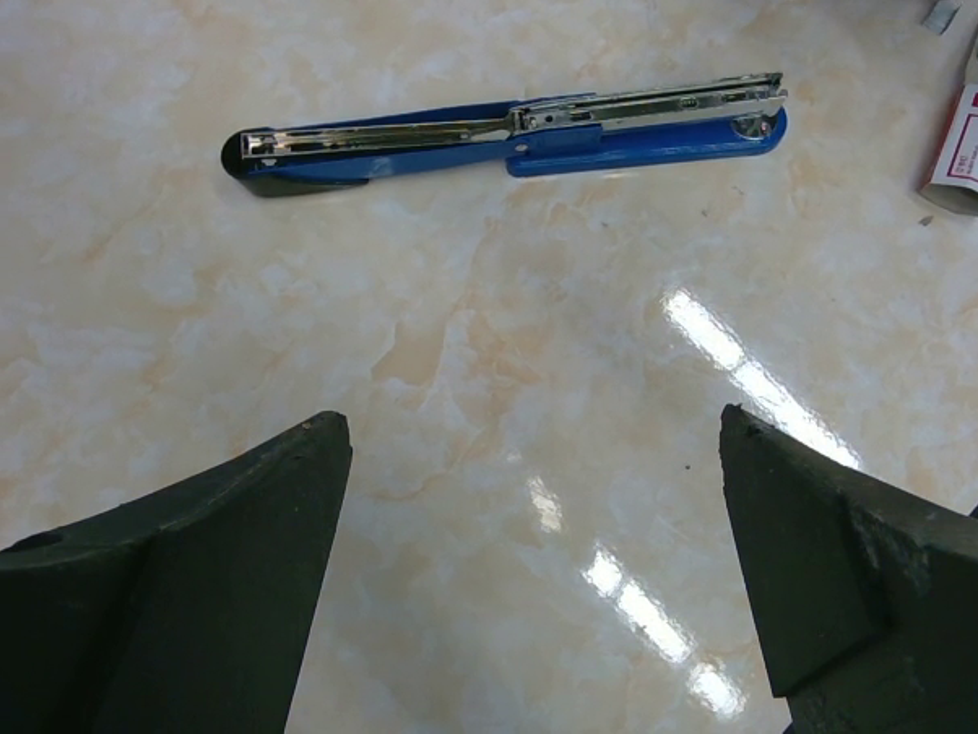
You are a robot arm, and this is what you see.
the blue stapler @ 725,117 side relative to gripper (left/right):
right
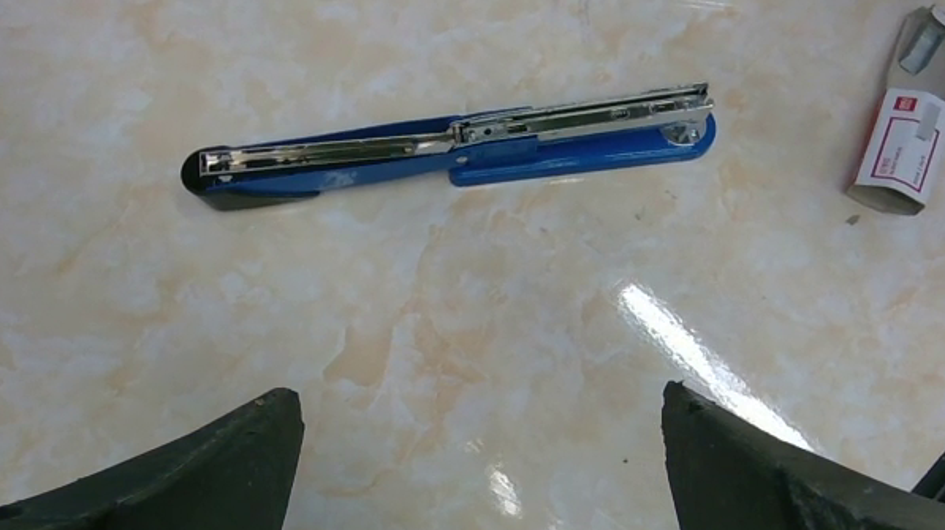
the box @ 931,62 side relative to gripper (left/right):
right
